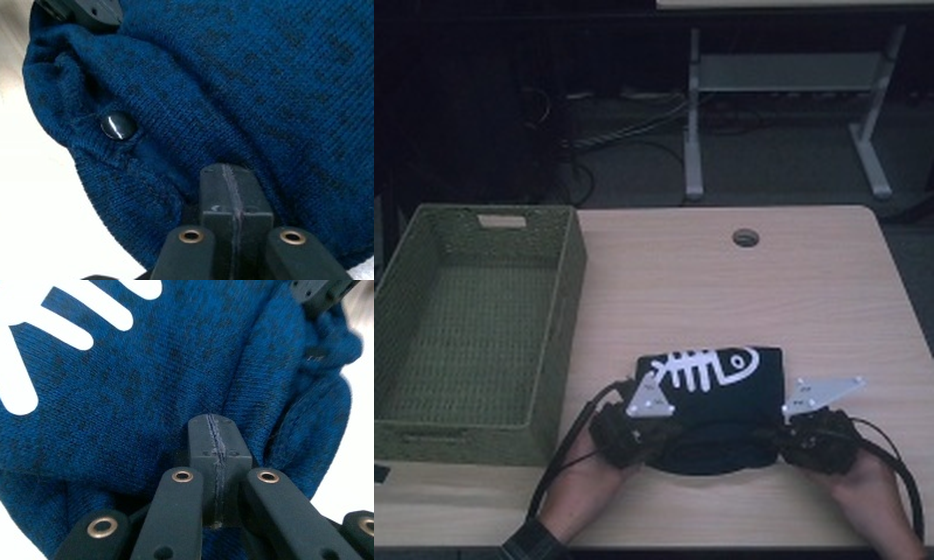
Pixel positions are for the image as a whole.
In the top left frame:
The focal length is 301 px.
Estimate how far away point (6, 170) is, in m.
0.151
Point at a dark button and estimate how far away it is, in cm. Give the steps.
Pixel: (118, 126)
Edges: (106, 114), (130, 137)
Span in pixels = √((130 - 106)² + (137 - 114)²) = 33 px
Real span ≈ 1.1 cm
Distance = focal length · real span / span in pixels = 301 · 1.1 / 33 = 10.0 cm
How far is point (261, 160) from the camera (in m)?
0.093
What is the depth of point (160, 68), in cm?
9.8
